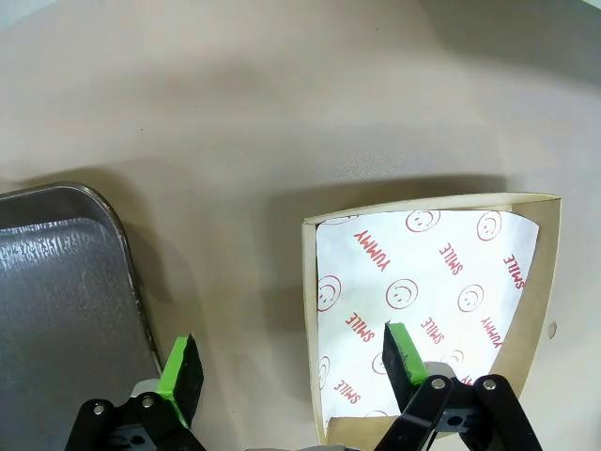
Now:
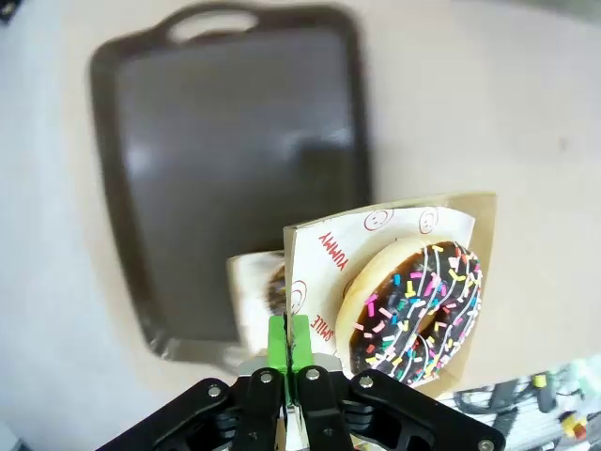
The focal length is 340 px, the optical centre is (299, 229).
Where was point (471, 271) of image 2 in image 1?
moved
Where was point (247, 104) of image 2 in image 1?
[18, 340]
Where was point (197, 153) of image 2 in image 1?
out of view
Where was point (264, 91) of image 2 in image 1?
[29, 325]
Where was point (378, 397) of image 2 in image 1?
on the gripper
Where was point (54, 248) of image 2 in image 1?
out of view
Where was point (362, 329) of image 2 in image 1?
out of view
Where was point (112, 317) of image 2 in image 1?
out of view
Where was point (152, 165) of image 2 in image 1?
out of view
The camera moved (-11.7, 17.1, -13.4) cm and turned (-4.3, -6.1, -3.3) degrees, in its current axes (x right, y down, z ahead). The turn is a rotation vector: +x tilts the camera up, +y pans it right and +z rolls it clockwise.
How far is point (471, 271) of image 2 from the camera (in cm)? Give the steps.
In image 1: it moved, so can't triangulate
Depth by eye ≈ 15.8 cm
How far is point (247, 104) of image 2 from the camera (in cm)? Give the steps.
In image 1: (18, 340)
Lens distortion: too large to triangulate
Depth by eye ≈ 31.4 cm
